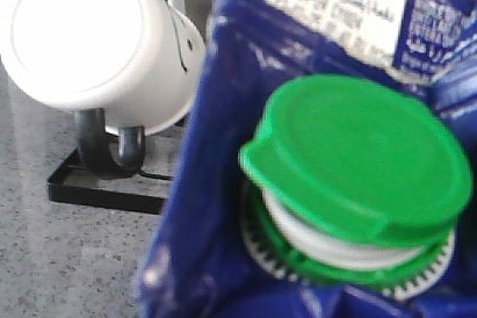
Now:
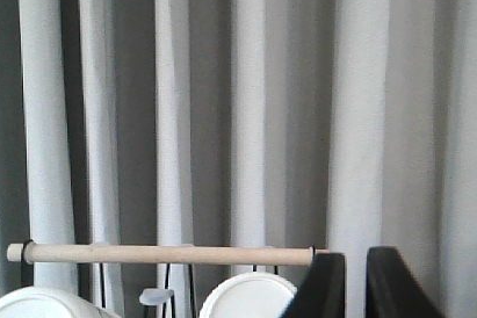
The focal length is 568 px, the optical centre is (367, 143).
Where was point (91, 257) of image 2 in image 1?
out of view
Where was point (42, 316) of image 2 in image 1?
out of view
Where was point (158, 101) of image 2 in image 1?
out of view
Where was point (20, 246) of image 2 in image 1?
out of view
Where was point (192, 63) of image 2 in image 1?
out of view
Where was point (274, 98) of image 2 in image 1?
out of view
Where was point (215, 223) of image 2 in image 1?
out of view
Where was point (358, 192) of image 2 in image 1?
out of view
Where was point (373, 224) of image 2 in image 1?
out of view
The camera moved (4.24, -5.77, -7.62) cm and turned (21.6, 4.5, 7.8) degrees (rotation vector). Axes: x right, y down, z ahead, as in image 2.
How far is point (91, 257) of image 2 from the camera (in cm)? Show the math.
In image 1: out of view, so can't triangulate
Depth by eye ≈ 44.0 cm
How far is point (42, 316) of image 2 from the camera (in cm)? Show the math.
In image 1: out of view, so can't triangulate
Depth by eye ≈ 36.9 cm
